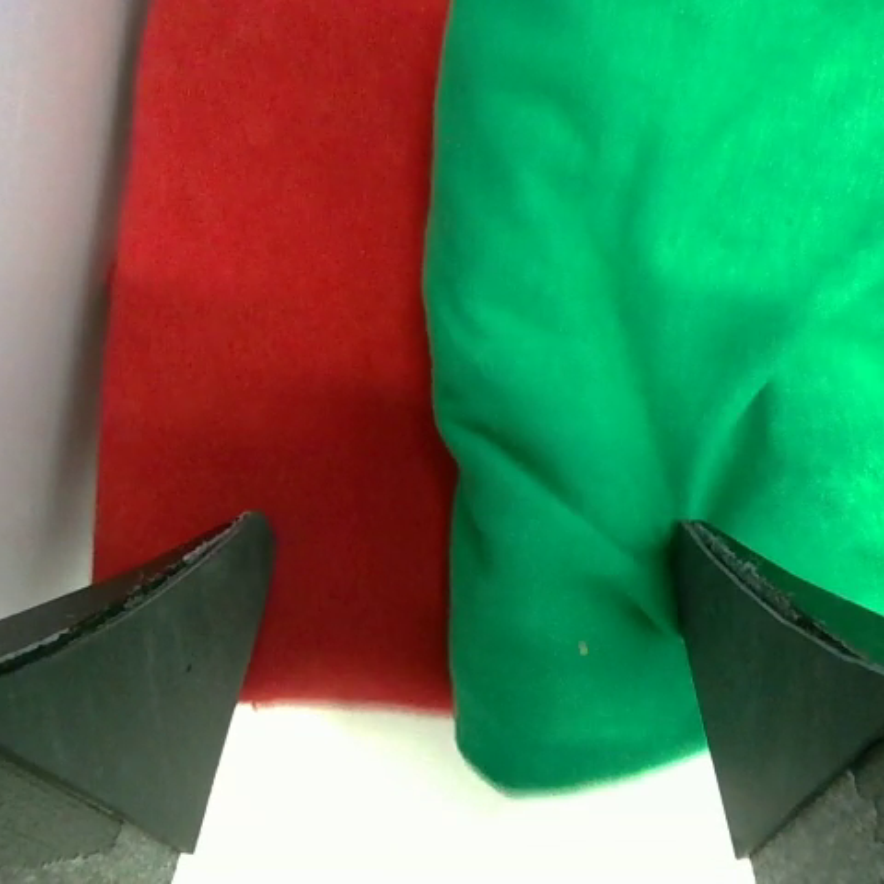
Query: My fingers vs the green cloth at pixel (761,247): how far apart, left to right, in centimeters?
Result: right 6.2 cm
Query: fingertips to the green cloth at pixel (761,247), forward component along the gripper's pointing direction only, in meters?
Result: 0.051 m
